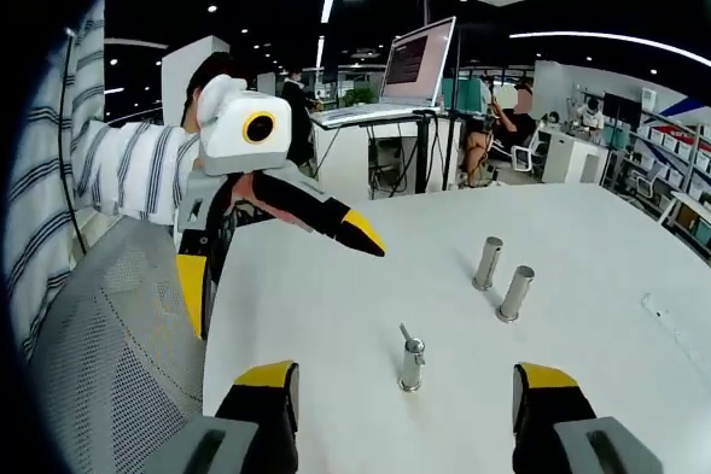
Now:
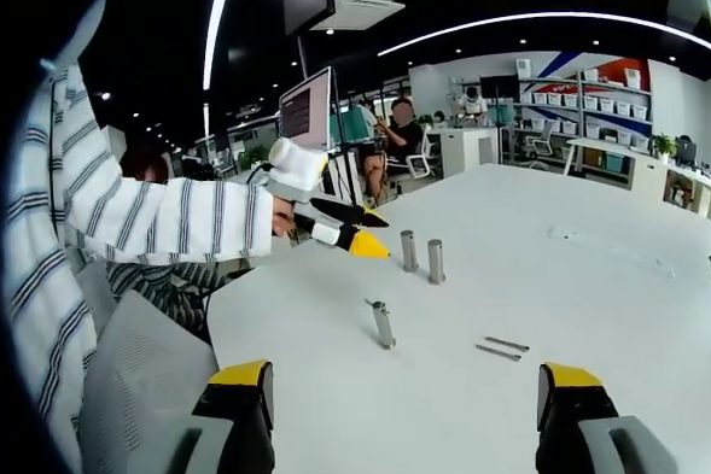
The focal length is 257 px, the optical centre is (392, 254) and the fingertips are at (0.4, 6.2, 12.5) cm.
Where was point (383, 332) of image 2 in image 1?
[407, 372]
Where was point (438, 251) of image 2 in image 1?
[525, 284]
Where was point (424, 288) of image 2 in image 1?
[488, 320]
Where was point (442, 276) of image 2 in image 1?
[514, 315]
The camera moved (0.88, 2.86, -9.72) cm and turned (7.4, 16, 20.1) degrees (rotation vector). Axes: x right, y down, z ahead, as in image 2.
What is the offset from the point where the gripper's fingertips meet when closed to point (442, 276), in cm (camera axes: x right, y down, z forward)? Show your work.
Match in image 1: (514, 315)
Lens distortion: significant, but it mostly cancels in the depth
Without the rotation = (514, 315) rotated by (-7.4, -16, -20.1) degrees = (456, 312)
Shift in y = 312 - 276 = 36 px
Pixels from centre = 312 - 254 = 58 px
Depth = (focal length * move down - pixels from centre * move ahead) / shift = (257 * 2.86 - 58 * (-9.72)) / 36 = (735.02 - (-563.76)) / 36 = 1298.78 / 36 = 36.1 cm
Right of the camera ~ 7.2 cm
Down from the camera ~ 3.2 cm
Offset = (right, down, depth) - fingertips = (7.2, 3.2, 36.1) - (0.4, 6.2, 12.5) = (6.8, -3.0, 23.6) cm
Would the fingertips close on that exact spot? no
